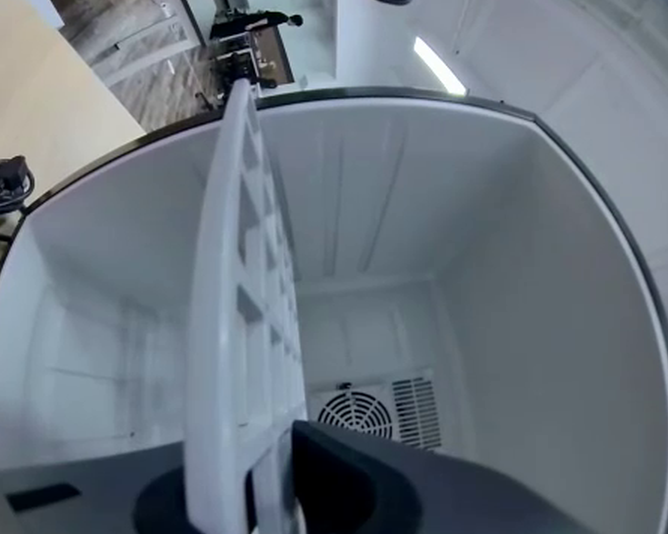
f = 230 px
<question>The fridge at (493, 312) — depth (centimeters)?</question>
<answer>19.2 centimeters.</answer>
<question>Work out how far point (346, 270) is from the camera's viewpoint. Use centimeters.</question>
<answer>25.9 centimeters.</answer>
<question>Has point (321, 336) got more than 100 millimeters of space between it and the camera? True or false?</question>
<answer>True.</answer>
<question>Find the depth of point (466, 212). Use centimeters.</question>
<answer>20.1 centimeters.</answer>
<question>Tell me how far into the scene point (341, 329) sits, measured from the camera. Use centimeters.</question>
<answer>25.9 centimeters.</answer>
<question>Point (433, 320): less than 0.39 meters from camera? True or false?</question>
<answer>True.</answer>
